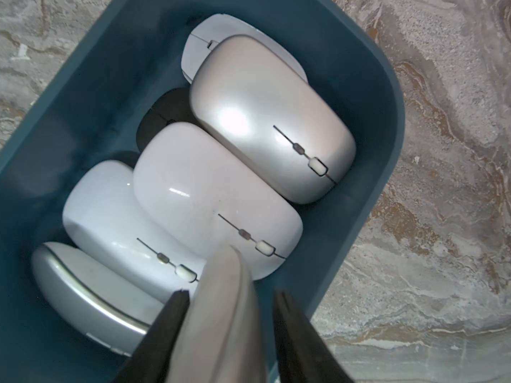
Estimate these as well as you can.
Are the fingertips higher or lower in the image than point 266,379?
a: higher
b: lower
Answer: a: higher
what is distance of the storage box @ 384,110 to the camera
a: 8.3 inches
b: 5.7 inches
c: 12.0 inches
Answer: b: 5.7 inches
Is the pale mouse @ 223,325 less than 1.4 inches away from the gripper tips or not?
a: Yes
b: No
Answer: a: Yes
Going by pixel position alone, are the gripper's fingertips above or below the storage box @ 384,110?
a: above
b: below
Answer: b: below
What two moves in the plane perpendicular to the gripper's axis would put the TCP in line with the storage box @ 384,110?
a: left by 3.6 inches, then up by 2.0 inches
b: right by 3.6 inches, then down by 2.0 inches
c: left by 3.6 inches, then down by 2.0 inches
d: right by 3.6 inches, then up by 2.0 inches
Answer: d: right by 3.6 inches, then up by 2.0 inches
